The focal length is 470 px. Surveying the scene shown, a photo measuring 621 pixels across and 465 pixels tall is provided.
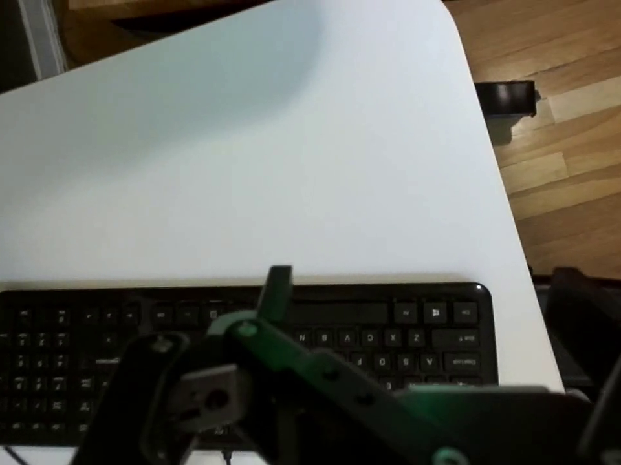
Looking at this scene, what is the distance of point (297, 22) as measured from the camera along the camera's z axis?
426mm

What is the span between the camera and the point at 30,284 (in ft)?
1.518

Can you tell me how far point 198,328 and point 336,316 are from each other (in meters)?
0.122

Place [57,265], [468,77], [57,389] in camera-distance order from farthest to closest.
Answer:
[57,265] → [57,389] → [468,77]

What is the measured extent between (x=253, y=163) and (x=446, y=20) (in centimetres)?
20.8

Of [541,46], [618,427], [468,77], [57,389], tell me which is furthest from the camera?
[541,46]

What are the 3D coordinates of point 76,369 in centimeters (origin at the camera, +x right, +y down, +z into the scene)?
(-20.8, 12.2, 43.0)

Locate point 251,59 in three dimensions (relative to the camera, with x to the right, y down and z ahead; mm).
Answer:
(-53, -157, 433)

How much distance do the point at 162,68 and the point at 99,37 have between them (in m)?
0.918

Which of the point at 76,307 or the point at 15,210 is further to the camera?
the point at 15,210

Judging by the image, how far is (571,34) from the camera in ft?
3.423

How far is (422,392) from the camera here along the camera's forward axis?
97mm

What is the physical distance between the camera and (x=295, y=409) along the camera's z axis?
3.67 inches

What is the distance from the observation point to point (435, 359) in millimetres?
376

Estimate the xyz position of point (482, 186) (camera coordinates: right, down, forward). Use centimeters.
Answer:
(14.5, -3.9, 39.6)

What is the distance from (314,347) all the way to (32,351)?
26.1 cm

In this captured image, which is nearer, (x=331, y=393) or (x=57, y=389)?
(x=331, y=393)

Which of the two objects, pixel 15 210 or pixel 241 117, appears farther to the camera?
pixel 15 210

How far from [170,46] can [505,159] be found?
84.2 centimetres

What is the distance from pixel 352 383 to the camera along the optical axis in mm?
89

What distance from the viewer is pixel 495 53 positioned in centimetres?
107.1

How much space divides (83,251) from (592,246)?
1013 millimetres

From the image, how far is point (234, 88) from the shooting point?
17.15 inches
